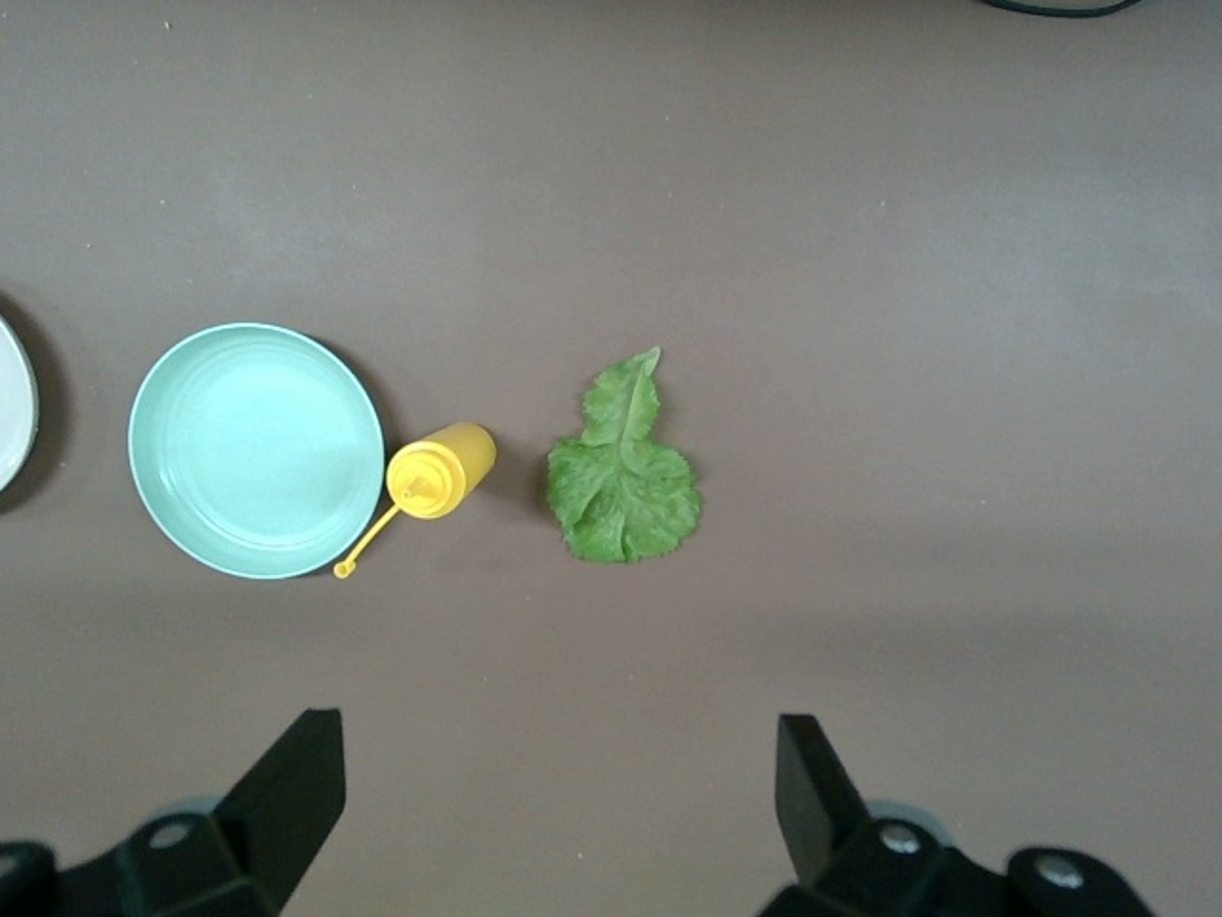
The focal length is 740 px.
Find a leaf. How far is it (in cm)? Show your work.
Location: (625, 501)
Edges: (593, 387), (642, 558)
Size in the image = sqrt((642 - 593)^2 + (558 - 387)^2) = 178 px
Real size: about 14.0 cm
Distance from the camera = focal length * real size / size in the image = 740 * 14.0 / 178 = 58.2 cm
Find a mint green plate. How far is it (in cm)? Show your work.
Location: (256, 453)
Edges: (130, 450), (382, 450)
Size in the image = 382 - 130 = 252 px
Real size: about 19.7 cm
Distance from the camera = focal length * real size / size in the image = 740 * 19.7 / 252 = 57.8 cm
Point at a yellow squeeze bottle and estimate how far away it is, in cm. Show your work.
Location: (440, 469)
Edges: (388, 466), (422, 519)
Size in the image = sqrt((422 - 388)^2 + (519 - 466)^2) = 63 px
Real size: about 3.7 cm
Distance from the camera = focal length * real size / size in the image = 740 * 3.7 / 63 = 43.5 cm
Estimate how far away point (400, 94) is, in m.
0.55
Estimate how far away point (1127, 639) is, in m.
0.60
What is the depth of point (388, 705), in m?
0.62
